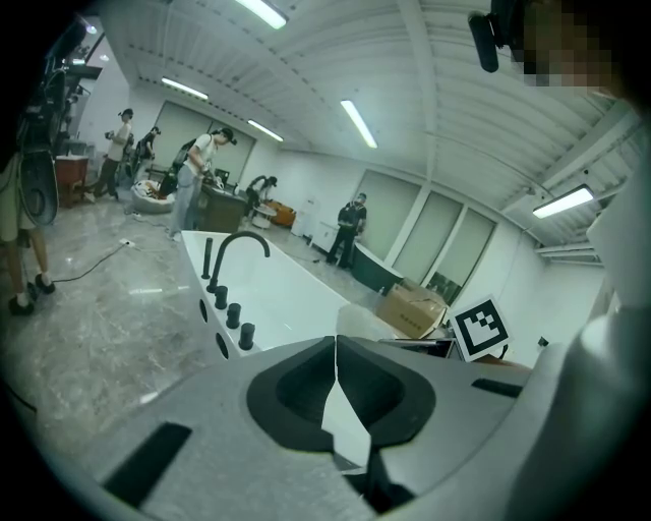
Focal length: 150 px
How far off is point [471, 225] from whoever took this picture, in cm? 254.8
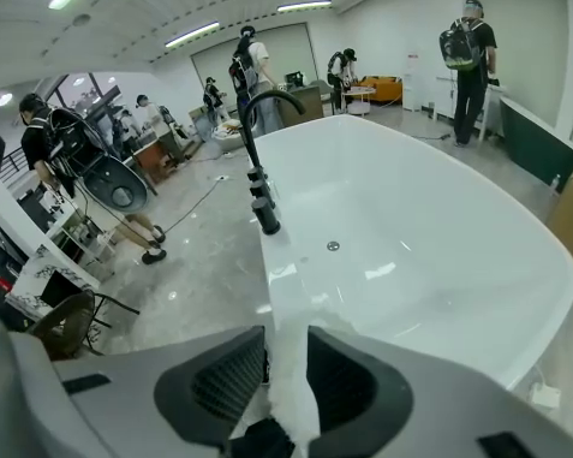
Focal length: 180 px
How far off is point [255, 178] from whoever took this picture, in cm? 55.7
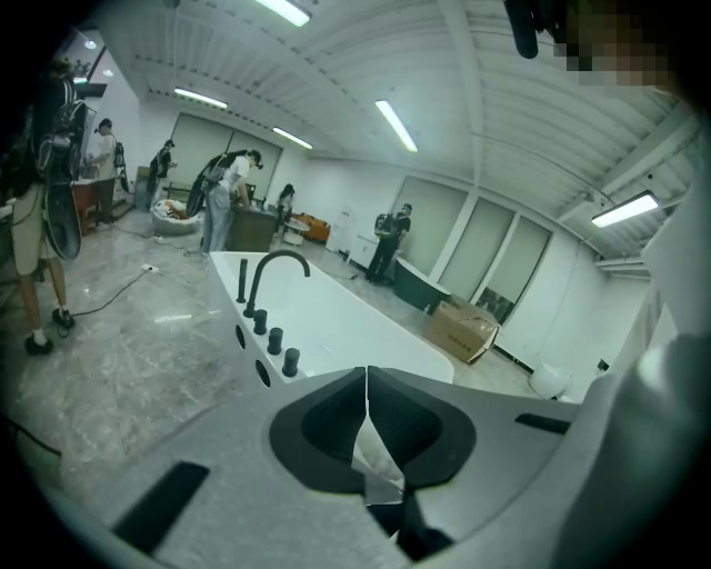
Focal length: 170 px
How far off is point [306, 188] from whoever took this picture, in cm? 507.5
